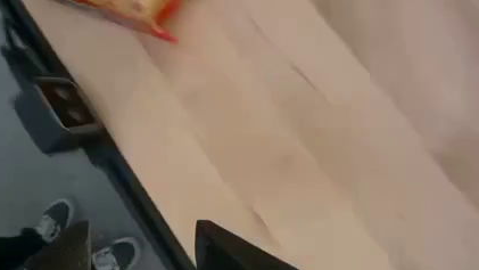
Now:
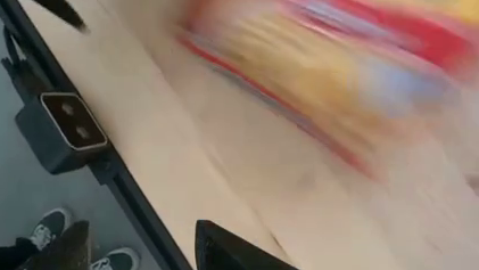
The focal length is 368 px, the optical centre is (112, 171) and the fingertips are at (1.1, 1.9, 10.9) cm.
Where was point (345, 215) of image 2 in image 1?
[324, 196]
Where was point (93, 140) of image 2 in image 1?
[85, 122]
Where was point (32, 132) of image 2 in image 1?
[28, 116]
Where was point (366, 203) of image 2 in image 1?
[344, 183]
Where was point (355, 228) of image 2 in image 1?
[334, 208]
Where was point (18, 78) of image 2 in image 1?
[16, 65]
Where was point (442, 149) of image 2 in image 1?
[407, 122]
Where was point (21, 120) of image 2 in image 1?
[18, 105]
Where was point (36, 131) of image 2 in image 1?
[32, 115]
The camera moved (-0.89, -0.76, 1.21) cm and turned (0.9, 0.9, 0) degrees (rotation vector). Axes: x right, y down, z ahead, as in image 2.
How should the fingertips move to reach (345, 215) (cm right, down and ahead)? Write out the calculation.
Match in image 1: (324, 196)
Lens distortion: small
Without the rotation = (324, 196) rotated by (-0.9, -0.9, 0) degrees = (317, 202)
Disparity in x = 317 - 345 = -28 px
Pixels from centre = 317 - 112 = 205 px
Depth = (focal length * move right - pixels from centre * move ahead) / disparity = (368 * (-0.89) - 205 * 1.21) / (-28) = (-327.52 - 248.05) / (-28) = -575.57 / (-28) = 20.6 cm
Right of the camera: about 13.2 cm
Down from the camera: about 2.5 cm
Offset = (right, down, depth) - fingertips = (13.2, 2.5, 20.6) - (1.1, 1.9, 10.9) = (12.1, 0.6, 9.7) cm
Between the fingers? no
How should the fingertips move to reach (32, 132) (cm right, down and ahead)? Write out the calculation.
Match in image 1: (28, 116)
Lens distortion: small
Without the rotation = (28, 116) rotated by (-0.9, -0.9, 0) degrees = (22, 122)
Disparity in x = 22 - 32 = -10 px
Pixels from centre = 22 - 112 = -90 px
Depth = (focal length * move right - pixels from centre * move ahead) / disparity = (368 * (-0.89) - (-90) * 1.21) / (-10) = (-327.52 - (-108.9)) / (-10) = -218.62 / (-10) = 21.9 cm
Right of the camera = (x - centre x) * depth / focal length = (32 - 112) * 21.9 / 368 = -4.8 cm
Down from the camera = (y - centre y) * depth / focal length = (132 - 171) * 21.9 / 368 = -2.3 cm
Offset = (right, down, depth) - fingertips = (-4.8, -2.3, 21.9) - (1.1, 1.9, 10.9) = (-5.9, -4.2, 11.0) cm
Between the fingers? no
